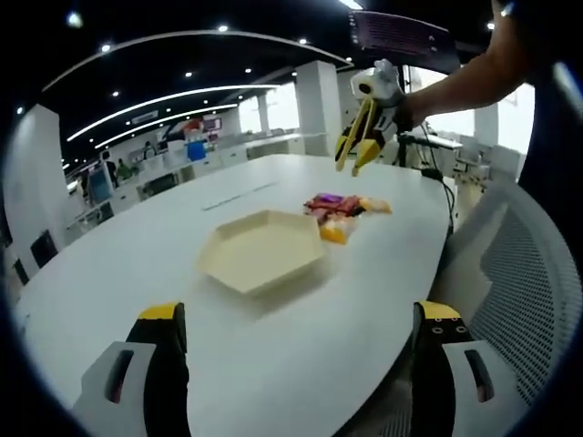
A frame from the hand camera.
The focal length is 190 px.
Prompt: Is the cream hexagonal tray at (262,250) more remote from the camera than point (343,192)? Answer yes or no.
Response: No.

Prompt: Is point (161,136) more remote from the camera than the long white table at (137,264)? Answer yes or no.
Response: Yes.

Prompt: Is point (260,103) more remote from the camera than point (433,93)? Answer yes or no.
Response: Yes.

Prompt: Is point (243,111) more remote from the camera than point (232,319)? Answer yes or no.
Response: Yes.

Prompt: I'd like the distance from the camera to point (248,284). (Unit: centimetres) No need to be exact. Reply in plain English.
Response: Somewhere near 26 cm.

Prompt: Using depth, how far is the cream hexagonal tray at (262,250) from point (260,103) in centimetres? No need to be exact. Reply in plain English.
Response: Straight line: 643 cm.

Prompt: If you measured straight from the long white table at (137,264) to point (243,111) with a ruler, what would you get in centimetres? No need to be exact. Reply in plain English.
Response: About 657 cm.

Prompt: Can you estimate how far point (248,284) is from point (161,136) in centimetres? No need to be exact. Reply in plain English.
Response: Best guess: 687 cm.

